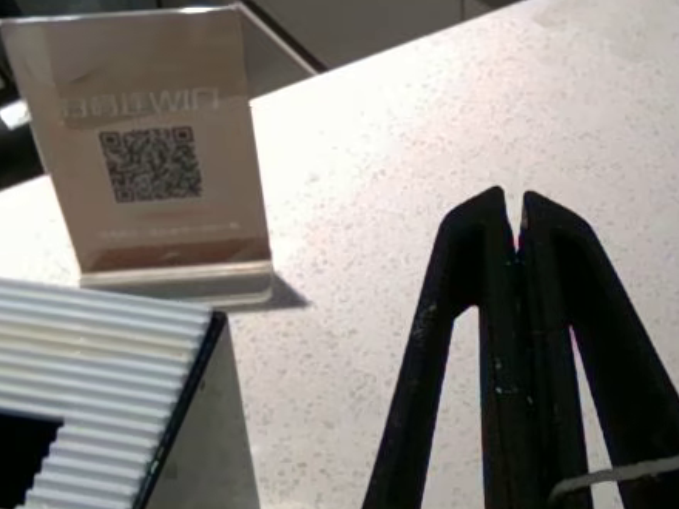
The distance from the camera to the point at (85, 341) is 31.0cm.
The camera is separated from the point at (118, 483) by 27.5cm.
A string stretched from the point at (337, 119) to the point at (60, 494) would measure 41.3cm.
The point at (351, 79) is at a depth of 68.5cm.
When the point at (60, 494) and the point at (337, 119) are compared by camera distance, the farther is the point at (337, 119).
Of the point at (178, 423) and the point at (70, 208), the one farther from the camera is the point at (70, 208).
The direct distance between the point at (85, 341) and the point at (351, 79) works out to 41.1cm.
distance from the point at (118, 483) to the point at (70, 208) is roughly 27.0cm
